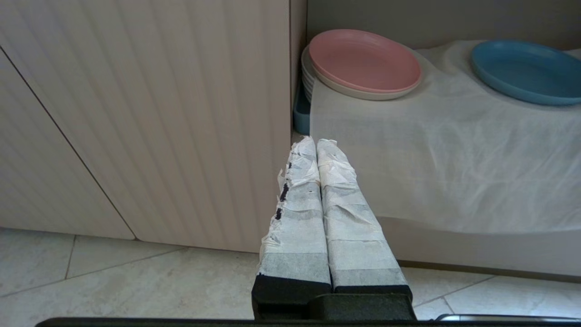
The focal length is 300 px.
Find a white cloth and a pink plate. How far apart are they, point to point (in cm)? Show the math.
White cloth: at (463, 153), depth ≈ 48.6 cm
Pink plate: at (361, 60), depth ≈ 56.3 cm
Offset in the image plane ≈ 23.3 cm
Depth offset = 56.3 - 48.6 = 7.7 cm
Straight-line distance = sqrt(offset in the image plane^2 + depth offset^2) = sqrt(23.3^2 + 7.7^2) = 24.5 cm
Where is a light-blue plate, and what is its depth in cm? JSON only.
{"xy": [529, 71], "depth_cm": 55.5}
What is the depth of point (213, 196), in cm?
61.7
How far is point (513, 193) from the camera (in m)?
0.52
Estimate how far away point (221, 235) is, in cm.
72.3
